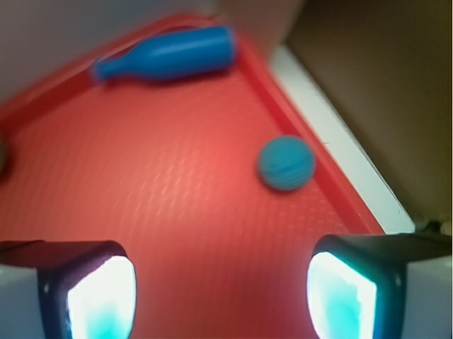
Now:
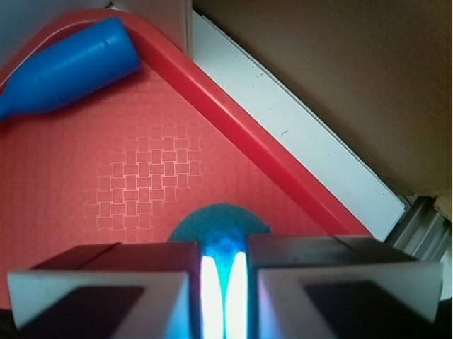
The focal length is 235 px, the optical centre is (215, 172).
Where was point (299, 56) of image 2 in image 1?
[351, 85]
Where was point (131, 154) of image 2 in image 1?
[209, 128]
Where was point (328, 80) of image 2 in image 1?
[370, 107]
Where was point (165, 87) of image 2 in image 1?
[243, 86]
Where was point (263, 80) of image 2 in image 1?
[317, 99]
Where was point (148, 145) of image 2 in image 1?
[223, 124]
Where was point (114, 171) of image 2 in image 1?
[192, 137]
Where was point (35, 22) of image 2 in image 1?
[163, 13]
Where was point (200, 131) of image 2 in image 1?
[263, 124]
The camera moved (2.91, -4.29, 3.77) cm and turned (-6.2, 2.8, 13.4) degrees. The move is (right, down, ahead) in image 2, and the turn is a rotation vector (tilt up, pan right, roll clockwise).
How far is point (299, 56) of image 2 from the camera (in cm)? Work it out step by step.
Same point in image 1: (351, 85)
Lens distortion: too large to triangulate
Estimated depth ≈ 14.9 cm
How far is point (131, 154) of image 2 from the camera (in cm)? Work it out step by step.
Same point in image 1: (209, 128)
Lens distortion: small
Corrected for the turn = (209, 128) rotated by (6.2, -2.8, -13.4) degrees = (184, 105)
Parallax in x = 184 − 131 = 53 px
Pixels from centre = 184 − 215 = -31 px
Depth = (focal length × move right − pixels from centre × move ahead) ÷ parallax = (235 × 2.91 − (-31) × 3.77) ÷ 53 = (683.85 − (-116.87)) ÷ 53 = 800.72 ÷ 53 = 15.1 cm
